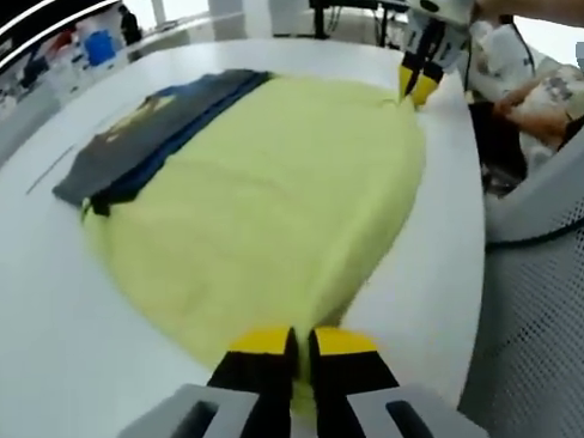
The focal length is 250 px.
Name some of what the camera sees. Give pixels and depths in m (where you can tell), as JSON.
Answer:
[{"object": "grey mesh chair", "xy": [577, 273]}, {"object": "yellow garment", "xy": [266, 189], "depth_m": 0.186}, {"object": "white table", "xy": [14, 297]}]

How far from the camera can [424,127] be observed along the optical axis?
0.777 ft

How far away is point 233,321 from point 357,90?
30.9 cm

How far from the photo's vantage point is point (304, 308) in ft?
0.41

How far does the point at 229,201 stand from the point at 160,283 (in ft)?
0.25

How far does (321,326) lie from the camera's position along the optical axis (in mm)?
119

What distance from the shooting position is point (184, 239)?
0.524 feet

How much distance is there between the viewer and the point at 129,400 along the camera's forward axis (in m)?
0.09

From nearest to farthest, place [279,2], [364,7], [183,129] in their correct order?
[183,129] < [364,7] < [279,2]

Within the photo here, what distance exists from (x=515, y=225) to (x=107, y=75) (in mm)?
2597

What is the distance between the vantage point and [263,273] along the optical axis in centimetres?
14.2

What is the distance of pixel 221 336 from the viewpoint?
0.388ft

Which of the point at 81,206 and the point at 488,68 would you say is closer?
the point at 81,206

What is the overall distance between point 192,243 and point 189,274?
23mm

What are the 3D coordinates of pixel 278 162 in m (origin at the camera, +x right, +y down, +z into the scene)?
(-0.011, -0.047, 0.207)

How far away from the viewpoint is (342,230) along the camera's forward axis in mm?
157

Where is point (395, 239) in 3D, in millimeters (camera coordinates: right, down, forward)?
(66, 13, 152)

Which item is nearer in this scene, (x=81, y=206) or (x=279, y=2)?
(x=81, y=206)
